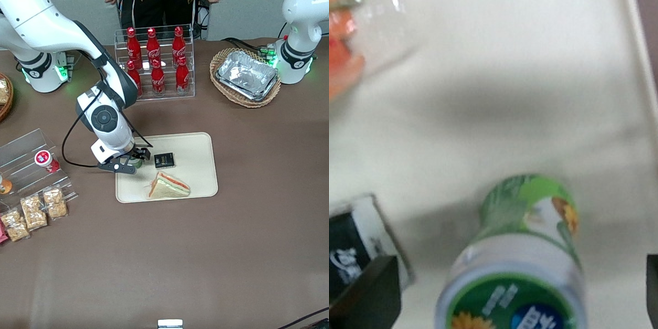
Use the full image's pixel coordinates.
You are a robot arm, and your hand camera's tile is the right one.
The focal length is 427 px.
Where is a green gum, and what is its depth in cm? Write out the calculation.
Pixel: (514, 311)
Edges: (450, 276), (583, 276)
Size in pixels = 583 - 450 = 133 px
Actual size: about 4.6 cm
Depth = focal length * actual size / size in pixels = 427 * 4.6 / 133 = 14.8 cm
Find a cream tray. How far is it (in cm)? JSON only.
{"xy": [526, 12], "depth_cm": 20.1}
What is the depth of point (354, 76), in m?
0.199
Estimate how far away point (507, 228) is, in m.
0.162
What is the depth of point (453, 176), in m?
0.221
